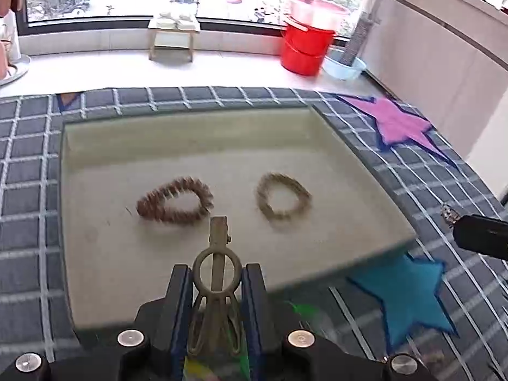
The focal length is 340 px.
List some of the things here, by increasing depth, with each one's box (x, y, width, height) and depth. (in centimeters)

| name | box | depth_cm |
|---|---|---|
| white rectangular tray | [60, 107, 356, 223] | 23.6 |
| brown bead bracelet | [137, 177, 76, 48] | 26.3 |
| brown bead bracelet | [256, 173, 55, 48] | 30.9 |
| small white stool | [148, 17, 53, 45] | 173.3 |
| red bucket | [283, 17, 52, 40] | 173.4 |
| red bucket | [280, 36, 45, 40] | 184.7 |

